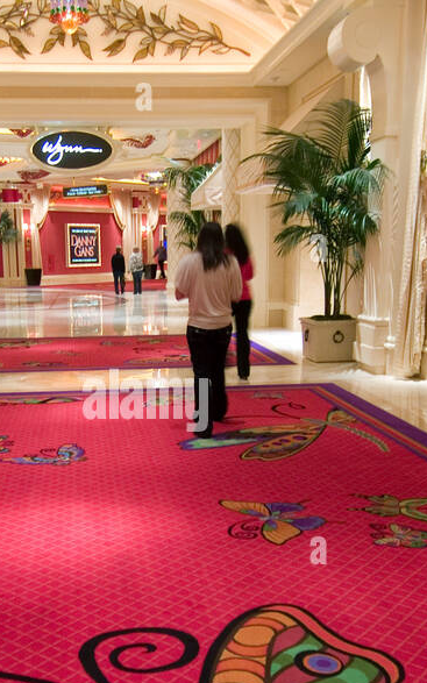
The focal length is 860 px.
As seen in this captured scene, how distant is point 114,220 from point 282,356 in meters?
22.9

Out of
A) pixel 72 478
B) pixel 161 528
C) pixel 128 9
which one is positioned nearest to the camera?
pixel 161 528

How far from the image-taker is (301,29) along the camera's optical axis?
10.3m

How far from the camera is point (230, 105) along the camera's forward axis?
13509 mm

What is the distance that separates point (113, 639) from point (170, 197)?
22630 mm

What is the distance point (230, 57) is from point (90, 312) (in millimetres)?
5439

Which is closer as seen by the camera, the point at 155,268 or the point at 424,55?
the point at 424,55

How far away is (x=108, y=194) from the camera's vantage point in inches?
1214

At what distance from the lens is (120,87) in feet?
42.7

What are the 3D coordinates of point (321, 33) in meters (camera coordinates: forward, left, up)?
(10.34, -1.18, 3.41)

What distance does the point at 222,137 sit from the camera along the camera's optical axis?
1449 cm

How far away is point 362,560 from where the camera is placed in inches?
132

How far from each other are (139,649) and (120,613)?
268 mm

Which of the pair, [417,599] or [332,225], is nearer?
[417,599]

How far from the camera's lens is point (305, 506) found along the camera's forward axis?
159 inches

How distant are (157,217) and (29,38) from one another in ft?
68.6

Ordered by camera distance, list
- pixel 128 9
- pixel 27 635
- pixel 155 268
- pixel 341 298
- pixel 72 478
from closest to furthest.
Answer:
pixel 27 635 < pixel 72 478 < pixel 341 298 < pixel 128 9 < pixel 155 268

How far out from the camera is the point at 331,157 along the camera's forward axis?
8984 mm

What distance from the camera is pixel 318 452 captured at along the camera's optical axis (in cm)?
516

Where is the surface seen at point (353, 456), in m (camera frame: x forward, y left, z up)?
(5.05, -0.81, -0.68)

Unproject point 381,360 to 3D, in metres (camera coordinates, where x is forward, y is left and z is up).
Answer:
(8.39, -1.58, -0.20)

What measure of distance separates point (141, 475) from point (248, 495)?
67cm

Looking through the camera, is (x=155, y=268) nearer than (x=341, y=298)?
No
